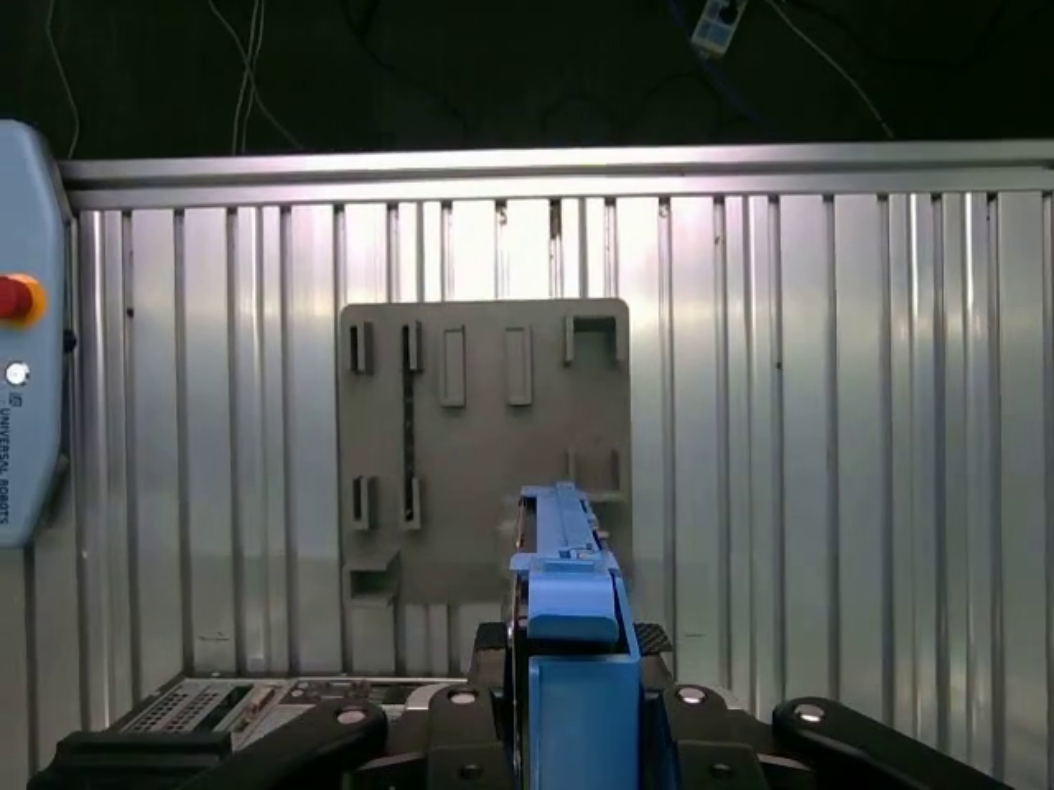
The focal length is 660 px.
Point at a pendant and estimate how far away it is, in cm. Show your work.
Location: (27, 361)
Endpoints: (37, 135), (37, 527)
Apparent size = 527 − 135 = 392 px
Real size ≈ 27.2 cm
Distance = focal length × real size / apparent size = 660 × 27.2 / 392 = 45.8 cm
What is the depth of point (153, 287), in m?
0.484
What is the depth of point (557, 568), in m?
0.146
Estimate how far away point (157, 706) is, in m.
0.428
